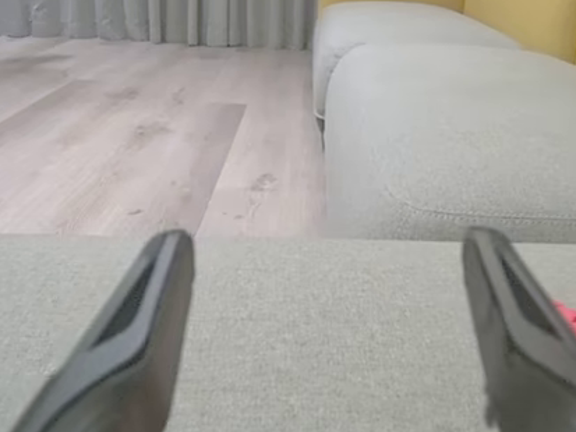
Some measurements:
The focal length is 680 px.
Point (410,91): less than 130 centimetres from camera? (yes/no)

yes

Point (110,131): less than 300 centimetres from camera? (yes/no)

yes

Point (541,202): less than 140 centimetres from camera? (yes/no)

yes

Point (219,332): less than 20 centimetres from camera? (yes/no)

no

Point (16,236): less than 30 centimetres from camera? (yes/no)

no

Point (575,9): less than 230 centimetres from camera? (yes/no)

yes

